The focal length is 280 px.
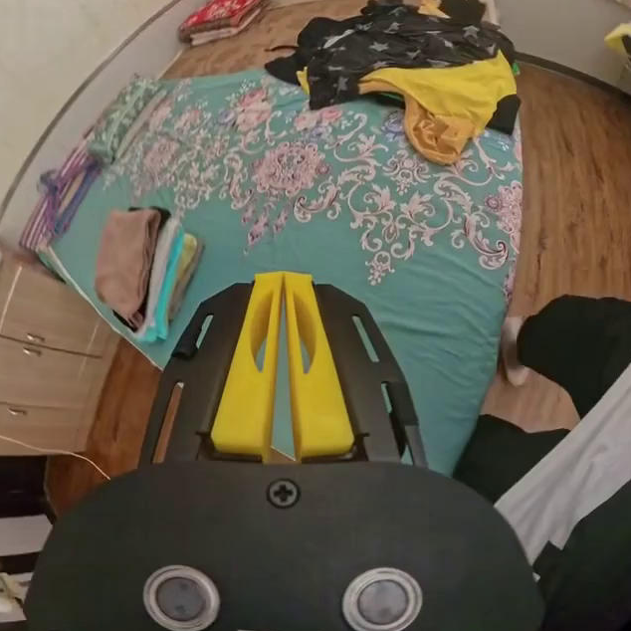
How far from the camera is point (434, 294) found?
1.829 feet

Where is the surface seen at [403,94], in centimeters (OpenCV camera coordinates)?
(27.0, -61.5, 62.1)

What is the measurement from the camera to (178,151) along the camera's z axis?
2.955 feet

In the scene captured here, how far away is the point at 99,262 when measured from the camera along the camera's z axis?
646 millimetres

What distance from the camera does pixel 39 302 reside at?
91.7cm

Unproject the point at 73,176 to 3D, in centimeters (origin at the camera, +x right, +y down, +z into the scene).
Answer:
(-133.0, -72.4, 104.3)

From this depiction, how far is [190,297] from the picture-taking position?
723 mm

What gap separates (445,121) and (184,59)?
1.812 metres

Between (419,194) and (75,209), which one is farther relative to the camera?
(75,209)

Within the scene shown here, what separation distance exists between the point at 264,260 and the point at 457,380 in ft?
1.697

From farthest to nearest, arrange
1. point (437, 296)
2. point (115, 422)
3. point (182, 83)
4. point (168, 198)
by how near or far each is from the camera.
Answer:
1. point (115, 422)
2. point (182, 83)
3. point (168, 198)
4. point (437, 296)

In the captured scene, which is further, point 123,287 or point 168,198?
point 168,198

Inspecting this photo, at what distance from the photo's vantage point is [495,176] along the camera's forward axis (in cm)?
55.2

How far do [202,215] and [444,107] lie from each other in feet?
2.574

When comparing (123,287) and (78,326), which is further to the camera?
(78,326)

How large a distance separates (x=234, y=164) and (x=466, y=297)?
2.520 ft

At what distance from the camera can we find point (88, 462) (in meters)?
1.379

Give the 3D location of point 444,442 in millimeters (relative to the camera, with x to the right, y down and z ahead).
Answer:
(259, 257, 508)

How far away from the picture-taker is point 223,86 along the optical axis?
0.950 metres

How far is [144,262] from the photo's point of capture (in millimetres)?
558

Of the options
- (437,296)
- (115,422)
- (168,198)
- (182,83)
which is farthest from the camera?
(115,422)

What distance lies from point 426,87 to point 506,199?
0.399 meters

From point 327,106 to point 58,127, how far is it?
4.861 feet
